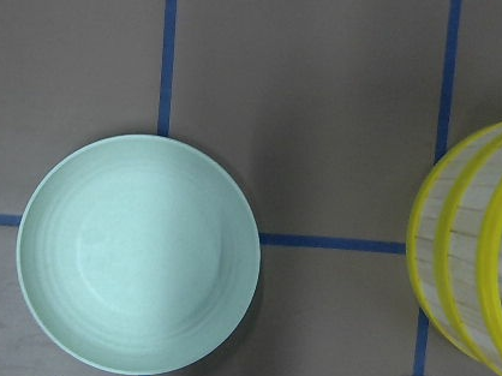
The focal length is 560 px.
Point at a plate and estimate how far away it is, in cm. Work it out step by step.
Location: (137, 245)
Edge pixels: (17, 254), (260, 254)
Size in pixels = 260 - 17 = 243 px
Physical size: about 20.1 cm
Distance from the camera = focal length * physical size / size in pixels = 560 * 20.1 / 243 = 46.3 cm
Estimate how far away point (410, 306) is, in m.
0.49
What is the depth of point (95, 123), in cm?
47.9
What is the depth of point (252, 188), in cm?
48.4
